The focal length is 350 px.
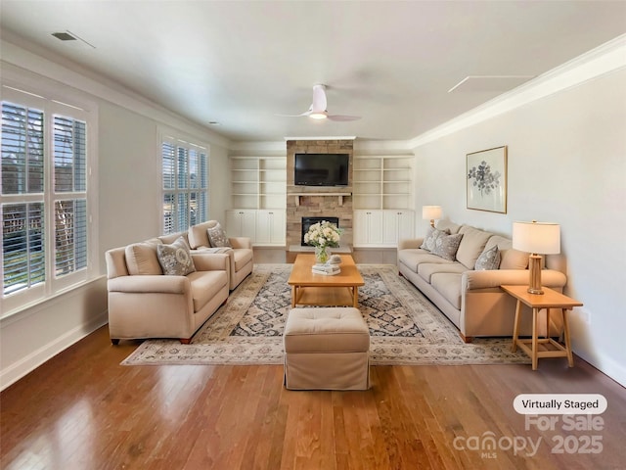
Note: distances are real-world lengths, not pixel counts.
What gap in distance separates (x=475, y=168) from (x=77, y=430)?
5458mm

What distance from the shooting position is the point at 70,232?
11.1 ft

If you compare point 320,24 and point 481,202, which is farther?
point 481,202

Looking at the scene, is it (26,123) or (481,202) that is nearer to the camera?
(26,123)

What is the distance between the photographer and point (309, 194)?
27.6 ft

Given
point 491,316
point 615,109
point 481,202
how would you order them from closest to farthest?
point 615,109 < point 491,316 < point 481,202

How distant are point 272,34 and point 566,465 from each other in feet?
11.0

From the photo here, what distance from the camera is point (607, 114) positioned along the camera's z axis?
2885 mm

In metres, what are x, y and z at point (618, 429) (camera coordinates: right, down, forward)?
(1.92, 1.22, 2.20)

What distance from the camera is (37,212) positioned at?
298 centimetres

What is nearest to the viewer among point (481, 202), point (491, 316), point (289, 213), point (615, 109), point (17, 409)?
point (17, 409)

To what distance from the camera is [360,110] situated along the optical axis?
17.2 feet

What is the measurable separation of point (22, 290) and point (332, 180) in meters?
6.40

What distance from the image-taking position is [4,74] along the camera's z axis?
2.64 metres

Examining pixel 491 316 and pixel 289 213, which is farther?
pixel 289 213

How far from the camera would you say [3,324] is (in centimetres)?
262

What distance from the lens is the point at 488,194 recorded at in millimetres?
4906

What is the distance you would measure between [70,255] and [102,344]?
92cm

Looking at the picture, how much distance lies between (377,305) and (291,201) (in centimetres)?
461

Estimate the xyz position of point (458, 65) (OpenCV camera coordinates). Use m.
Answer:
(1.37, -1.60, 3.30)

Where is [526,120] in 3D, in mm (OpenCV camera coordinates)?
(2451, -1307, 4008)

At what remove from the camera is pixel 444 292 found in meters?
3.85

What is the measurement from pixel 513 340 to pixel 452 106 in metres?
3.27
